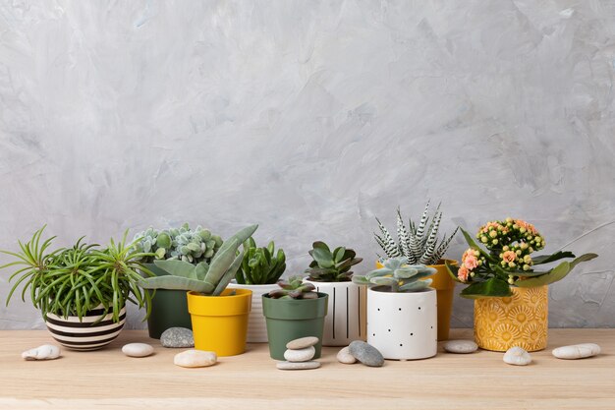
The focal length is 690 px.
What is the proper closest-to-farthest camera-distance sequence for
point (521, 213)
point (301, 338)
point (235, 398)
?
point (235, 398) → point (301, 338) → point (521, 213)

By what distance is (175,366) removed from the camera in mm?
1152

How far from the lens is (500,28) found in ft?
4.73

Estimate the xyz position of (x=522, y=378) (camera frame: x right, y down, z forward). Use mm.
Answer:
(335, 270, 1079)

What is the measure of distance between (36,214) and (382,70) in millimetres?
798

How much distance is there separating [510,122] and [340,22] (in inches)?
16.3

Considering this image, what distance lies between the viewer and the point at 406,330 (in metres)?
1.18

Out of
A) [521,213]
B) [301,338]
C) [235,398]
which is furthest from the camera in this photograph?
[521,213]

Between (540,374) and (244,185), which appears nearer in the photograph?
(540,374)

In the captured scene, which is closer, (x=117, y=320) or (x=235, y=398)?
(x=235, y=398)

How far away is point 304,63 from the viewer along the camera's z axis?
4.77ft

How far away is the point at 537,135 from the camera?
145 cm

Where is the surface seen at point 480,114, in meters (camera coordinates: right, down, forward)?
(0.36, -0.19, 1.45)

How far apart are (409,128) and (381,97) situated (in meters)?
0.09

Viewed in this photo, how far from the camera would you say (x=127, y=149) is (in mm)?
1476

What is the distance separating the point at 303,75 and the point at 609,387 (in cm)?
83

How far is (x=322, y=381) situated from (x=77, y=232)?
70 cm

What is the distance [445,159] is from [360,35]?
32cm

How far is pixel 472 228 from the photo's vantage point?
146cm

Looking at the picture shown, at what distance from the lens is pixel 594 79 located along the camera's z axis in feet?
4.73

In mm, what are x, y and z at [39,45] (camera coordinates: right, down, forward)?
(-568, -338, 1467)

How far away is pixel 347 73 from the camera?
1455 mm

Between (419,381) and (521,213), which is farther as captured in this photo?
(521,213)
